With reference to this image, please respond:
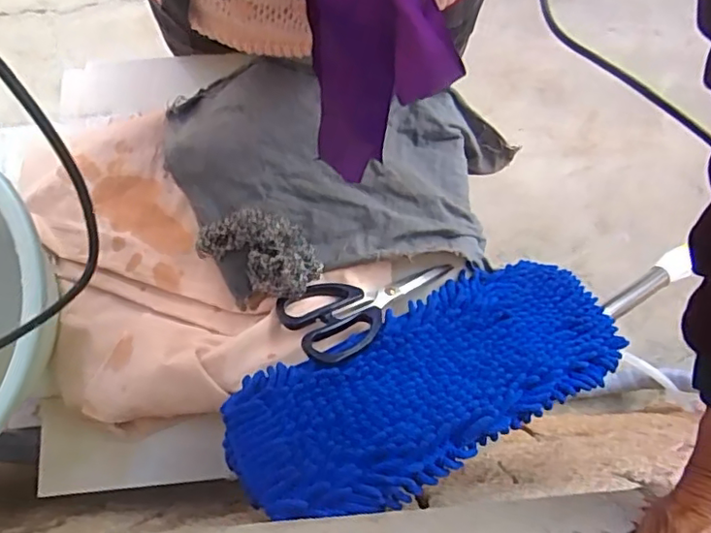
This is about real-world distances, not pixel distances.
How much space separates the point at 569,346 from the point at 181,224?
403 millimetres

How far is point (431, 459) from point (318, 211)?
10.28 inches

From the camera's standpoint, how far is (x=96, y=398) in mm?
539

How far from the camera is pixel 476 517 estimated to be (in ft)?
1.161

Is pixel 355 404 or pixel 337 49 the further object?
pixel 355 404

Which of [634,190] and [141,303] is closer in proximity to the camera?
[141,303]

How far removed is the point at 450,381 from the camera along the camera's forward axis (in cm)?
50.8

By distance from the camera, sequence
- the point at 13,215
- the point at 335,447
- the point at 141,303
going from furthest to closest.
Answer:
the point at 141,303, the point at 13,215, the point at 335,447

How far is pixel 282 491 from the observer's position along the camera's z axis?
0.442 metres

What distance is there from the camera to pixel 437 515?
0.366 metres

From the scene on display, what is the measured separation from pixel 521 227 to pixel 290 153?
2.626 feet

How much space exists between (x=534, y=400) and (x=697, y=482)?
22.4 cm

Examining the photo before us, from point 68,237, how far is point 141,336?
0.477 feet

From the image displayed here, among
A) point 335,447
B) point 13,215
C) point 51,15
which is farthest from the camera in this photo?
point 51,15

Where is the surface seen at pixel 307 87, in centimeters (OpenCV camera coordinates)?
(-4.9, -18.2, 58.4)

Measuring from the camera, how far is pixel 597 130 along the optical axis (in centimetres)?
126.3

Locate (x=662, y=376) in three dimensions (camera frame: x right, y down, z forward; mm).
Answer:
(575, 206, 1077)

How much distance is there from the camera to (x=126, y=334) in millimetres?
559

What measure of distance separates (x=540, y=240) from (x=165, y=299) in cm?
87.4

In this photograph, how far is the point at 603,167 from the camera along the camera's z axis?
123.8 centimetres

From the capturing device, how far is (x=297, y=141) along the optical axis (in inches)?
22.42

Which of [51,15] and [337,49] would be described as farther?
[51,15]

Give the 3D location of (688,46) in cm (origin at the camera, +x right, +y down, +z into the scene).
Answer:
(77.6, -51.4, 130.7)
